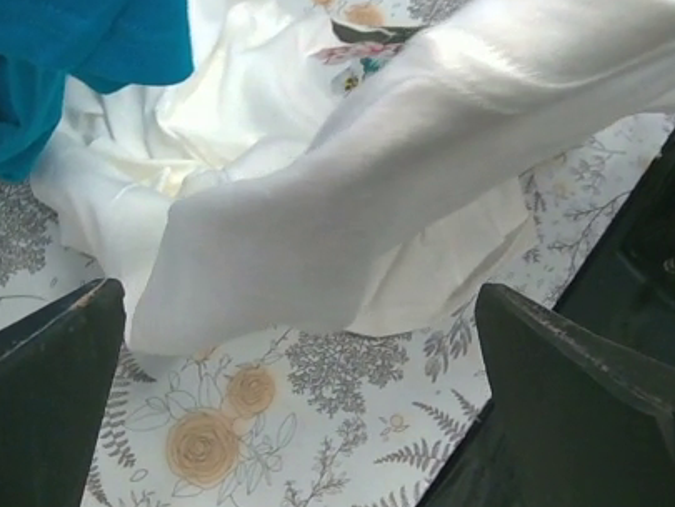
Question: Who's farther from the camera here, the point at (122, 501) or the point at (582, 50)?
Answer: point at (122, 501)

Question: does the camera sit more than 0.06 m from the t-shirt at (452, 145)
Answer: Yes.

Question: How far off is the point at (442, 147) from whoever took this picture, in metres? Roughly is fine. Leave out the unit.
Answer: 0.12

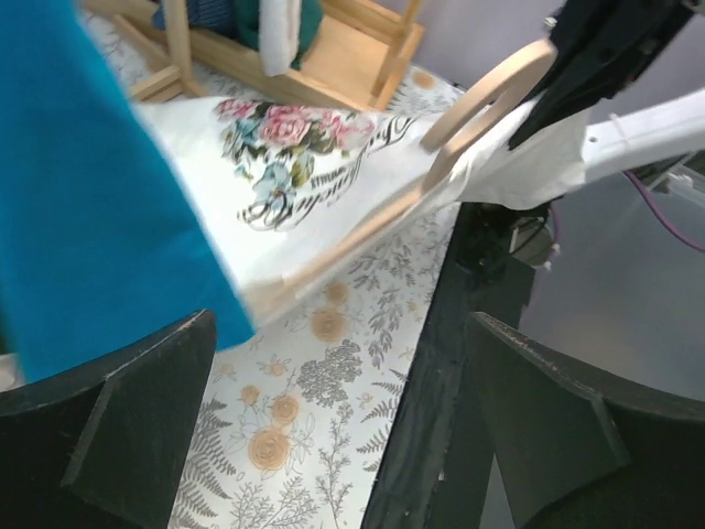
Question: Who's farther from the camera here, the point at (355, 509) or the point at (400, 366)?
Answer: point at (400, 366)

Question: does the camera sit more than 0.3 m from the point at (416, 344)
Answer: Yes.

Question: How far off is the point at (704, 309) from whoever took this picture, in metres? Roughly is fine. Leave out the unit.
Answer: 0.67

